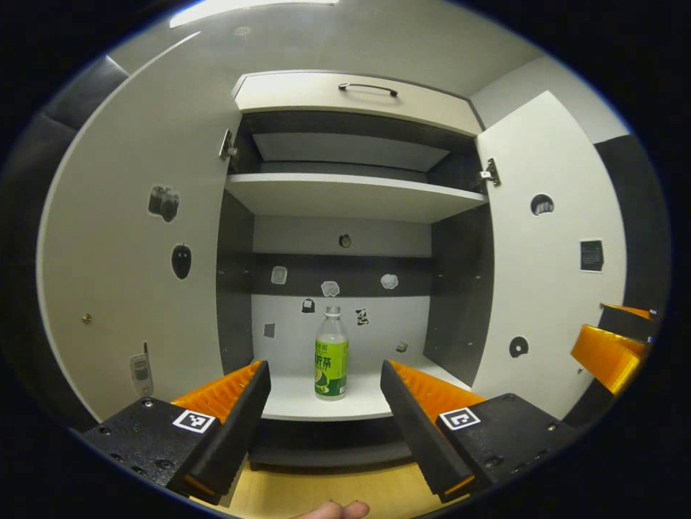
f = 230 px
- What's the z-distance of the point at (350, 379) from the camera in centimeters? A rough figure will do. Just the number.
= 47
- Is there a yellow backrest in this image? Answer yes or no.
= no
- is there a cabinet here
Answer yes or no.
= yes
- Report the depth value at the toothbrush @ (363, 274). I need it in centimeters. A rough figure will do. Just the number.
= no toothbrush in this image
